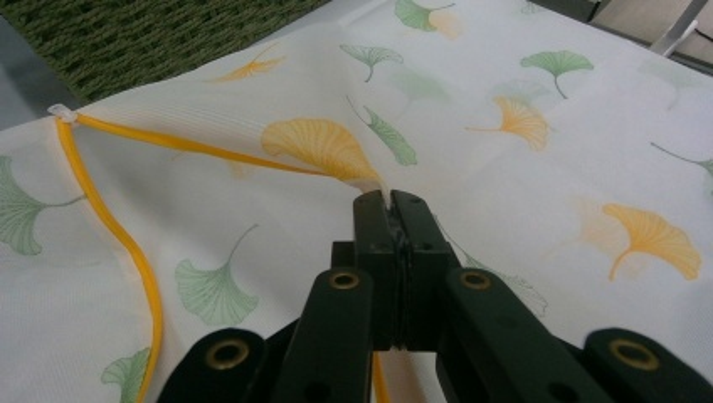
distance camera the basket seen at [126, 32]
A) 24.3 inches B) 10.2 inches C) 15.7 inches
B) 10.2 inches

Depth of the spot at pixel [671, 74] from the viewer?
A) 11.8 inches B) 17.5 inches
A) 11.8 inches

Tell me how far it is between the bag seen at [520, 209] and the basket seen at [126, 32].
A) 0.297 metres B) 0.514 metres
A) 0.297 metres

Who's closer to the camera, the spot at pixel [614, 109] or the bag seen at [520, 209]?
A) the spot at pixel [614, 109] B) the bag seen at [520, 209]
B) the bag seen at [520, 209]

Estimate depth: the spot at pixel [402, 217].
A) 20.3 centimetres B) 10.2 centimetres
B) 10.2 centimetres

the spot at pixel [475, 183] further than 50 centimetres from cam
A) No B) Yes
A) No

